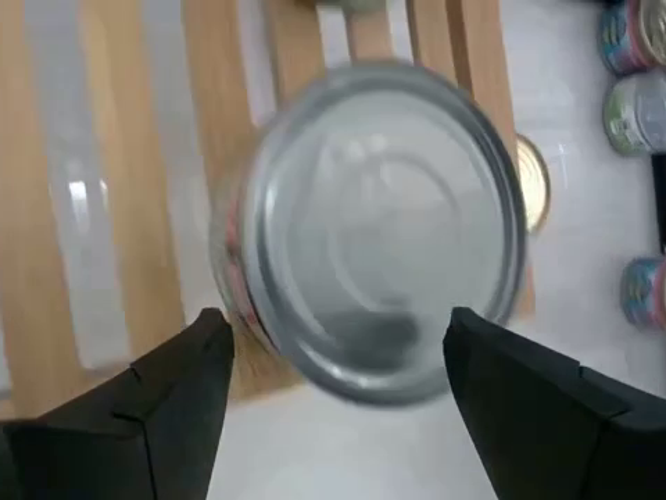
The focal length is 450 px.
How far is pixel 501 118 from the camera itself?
0.175 meters

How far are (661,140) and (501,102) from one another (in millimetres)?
434

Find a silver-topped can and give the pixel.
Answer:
(375, 229)

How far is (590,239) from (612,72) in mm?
191

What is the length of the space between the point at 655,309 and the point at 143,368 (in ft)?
1.807

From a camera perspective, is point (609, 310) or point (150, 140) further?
point (609, 310)

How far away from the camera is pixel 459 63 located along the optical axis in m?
0.170

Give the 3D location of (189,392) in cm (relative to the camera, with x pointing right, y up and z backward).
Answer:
(-2.4, -2.4, -7.2)

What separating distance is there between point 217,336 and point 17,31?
8.7 cm

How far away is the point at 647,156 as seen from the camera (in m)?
0.546

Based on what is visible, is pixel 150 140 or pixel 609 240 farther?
pixel 609 240

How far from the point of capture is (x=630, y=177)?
1.734 feet

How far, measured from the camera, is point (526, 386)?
0.249 ft

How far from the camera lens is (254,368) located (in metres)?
0.132

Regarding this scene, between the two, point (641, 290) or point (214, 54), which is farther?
point (641, 290)

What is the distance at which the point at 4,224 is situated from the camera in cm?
9.9

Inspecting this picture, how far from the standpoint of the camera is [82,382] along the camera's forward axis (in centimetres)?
10.8

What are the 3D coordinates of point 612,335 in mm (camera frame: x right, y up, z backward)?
(294, -90, -496)
